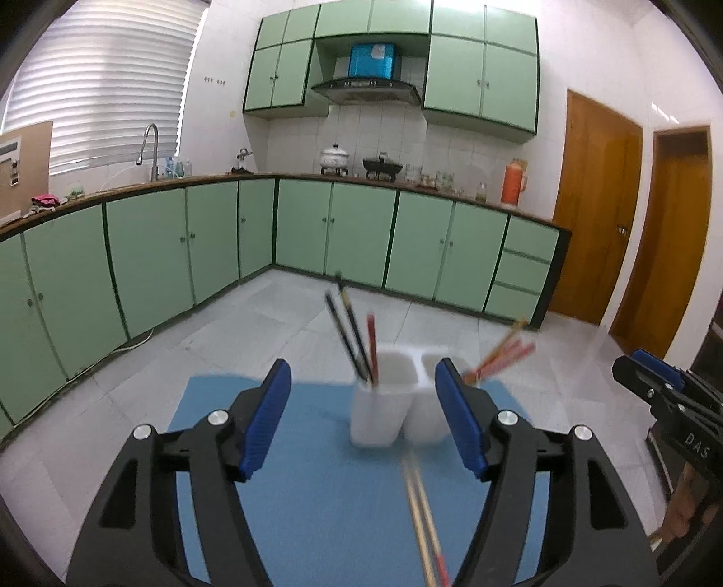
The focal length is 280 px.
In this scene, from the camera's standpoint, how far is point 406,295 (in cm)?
193.9

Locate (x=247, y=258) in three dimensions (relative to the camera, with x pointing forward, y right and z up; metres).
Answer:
(1.835, -0.814, 0.267)

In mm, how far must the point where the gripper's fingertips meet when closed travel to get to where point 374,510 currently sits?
237

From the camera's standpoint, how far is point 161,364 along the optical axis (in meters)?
1.001

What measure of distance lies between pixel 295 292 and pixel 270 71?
1879 millimetres

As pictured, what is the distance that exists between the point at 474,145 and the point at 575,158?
89.5 cm

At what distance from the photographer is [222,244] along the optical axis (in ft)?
5.043

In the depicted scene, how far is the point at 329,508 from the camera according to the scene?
241 millimetres

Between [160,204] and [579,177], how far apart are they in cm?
286.2

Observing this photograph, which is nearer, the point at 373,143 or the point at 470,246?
the point at 470,246

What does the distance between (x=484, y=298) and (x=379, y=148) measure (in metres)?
1.459

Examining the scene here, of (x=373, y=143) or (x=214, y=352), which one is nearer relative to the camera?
(x=214, y=352)

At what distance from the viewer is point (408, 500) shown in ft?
0.852

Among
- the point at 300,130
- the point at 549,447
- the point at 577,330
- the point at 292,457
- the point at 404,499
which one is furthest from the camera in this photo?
the point at 300,130

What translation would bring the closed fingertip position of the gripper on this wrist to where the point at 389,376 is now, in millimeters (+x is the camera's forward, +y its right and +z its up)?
(202, 33, -65)

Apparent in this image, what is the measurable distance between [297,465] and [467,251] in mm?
1647

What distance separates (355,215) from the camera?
1829 millimetres

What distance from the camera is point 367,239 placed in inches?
73.51

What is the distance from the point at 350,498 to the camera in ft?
0.843

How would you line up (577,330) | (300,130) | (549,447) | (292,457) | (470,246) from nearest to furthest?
(549,447), (292,457), (470,246), (577,330), (300,130)

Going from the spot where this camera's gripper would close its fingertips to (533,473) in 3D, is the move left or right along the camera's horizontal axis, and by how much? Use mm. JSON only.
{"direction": "right", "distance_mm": 45}

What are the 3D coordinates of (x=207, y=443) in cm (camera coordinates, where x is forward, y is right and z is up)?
(6.1, -4.4, -4.1)

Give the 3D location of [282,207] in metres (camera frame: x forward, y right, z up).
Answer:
(1.980, -0.615, 0.676)

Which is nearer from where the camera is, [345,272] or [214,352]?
[214,352]

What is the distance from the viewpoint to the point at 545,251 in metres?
1.488

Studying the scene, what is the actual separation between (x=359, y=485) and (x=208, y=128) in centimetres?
233.5

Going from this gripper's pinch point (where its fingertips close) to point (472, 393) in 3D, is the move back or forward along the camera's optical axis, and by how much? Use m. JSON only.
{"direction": "back", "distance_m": 0.041}
